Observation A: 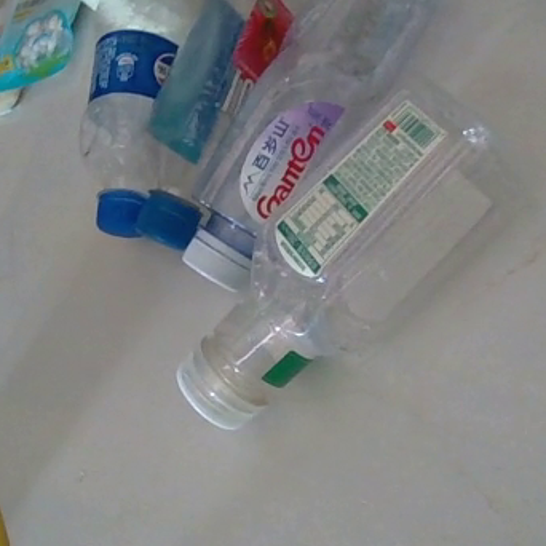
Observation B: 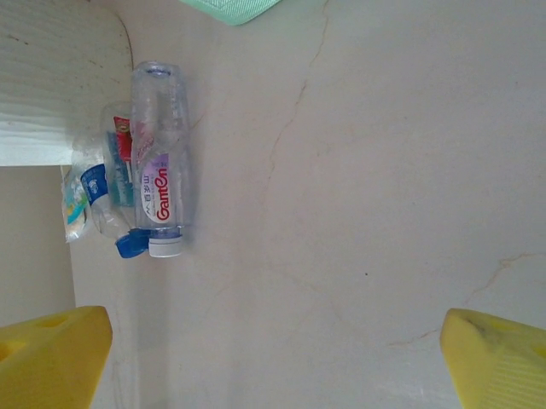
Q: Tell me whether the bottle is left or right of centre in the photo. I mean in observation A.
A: Right.
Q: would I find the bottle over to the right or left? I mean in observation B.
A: Left.
